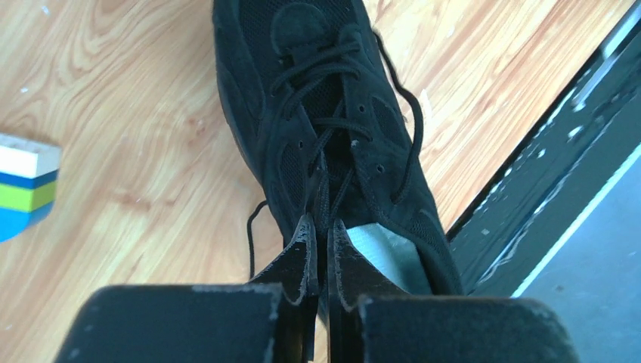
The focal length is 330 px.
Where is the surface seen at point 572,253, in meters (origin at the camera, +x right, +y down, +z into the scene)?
(0.304, 0.085, 0.399)

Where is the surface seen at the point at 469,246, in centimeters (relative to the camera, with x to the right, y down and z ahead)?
(16.3, 7.0, 37.3)

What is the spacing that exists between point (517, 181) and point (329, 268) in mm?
346

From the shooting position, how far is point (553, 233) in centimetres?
38.4

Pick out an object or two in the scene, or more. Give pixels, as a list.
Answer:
- laces (327, 69)

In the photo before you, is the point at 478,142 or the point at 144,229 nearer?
the point at 144,229

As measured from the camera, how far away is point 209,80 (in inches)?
11.02

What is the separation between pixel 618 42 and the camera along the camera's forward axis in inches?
13.30

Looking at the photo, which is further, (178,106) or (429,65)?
(429,65)

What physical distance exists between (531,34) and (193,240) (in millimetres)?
388

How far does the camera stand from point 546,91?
33.7cm

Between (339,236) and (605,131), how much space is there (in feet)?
1.303

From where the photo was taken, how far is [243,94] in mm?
173

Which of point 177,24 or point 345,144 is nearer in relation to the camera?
point 345,144

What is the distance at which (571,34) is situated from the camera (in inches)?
12.80

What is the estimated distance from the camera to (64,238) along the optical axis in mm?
294

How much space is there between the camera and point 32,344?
0.314 m

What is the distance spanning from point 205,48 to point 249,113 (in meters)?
0.139
